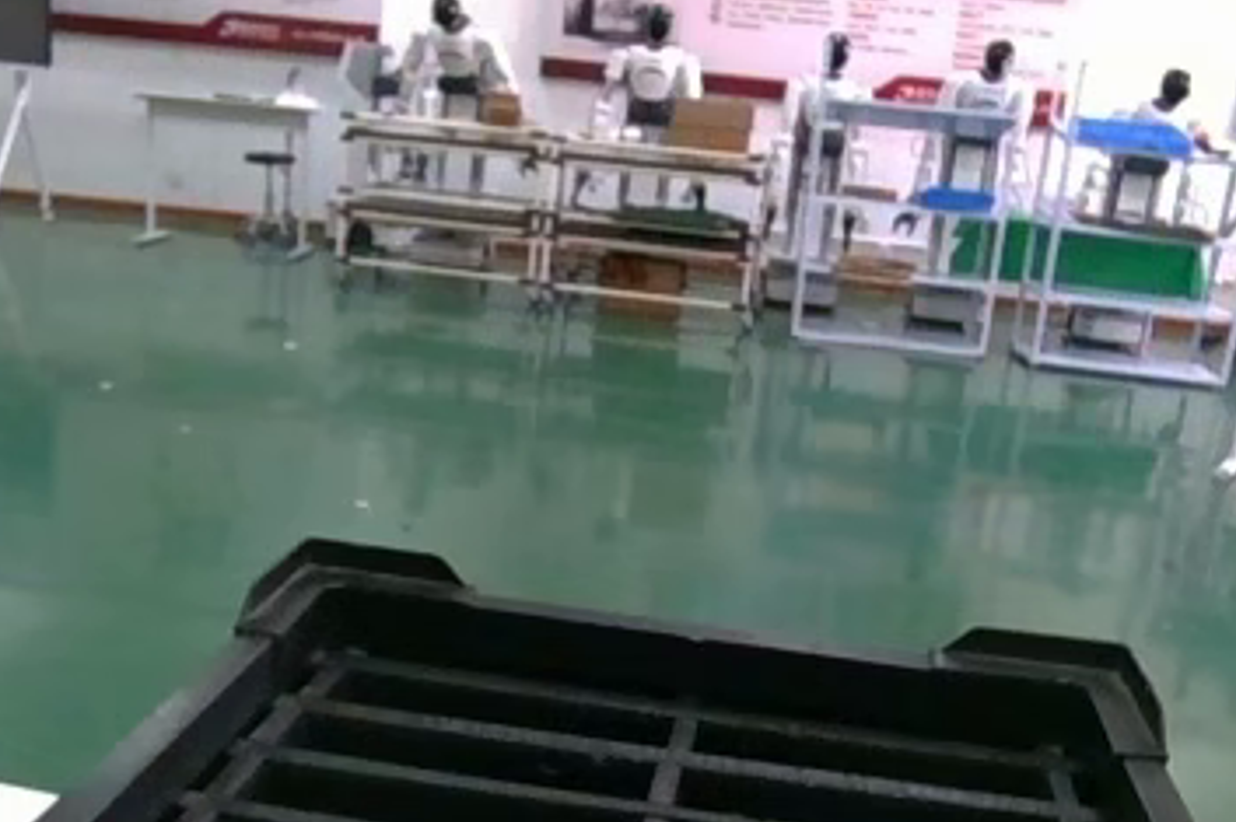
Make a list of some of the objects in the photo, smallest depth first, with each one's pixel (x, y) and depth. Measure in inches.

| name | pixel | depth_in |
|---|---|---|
| brown cardboard box | [702, 124] | 226.9 |
| metal workbench | [950, 313] | 231.1 |
| metal workbench | [575, 229] | 233.2 |
| brown cardboard box | [625, 271] | 237.4 |
| metal workbench | [414, 197] | 238.4 |
| white folding table | [288, 124] | 249.9 |
| black stool | [274, 225] | 255.5 |

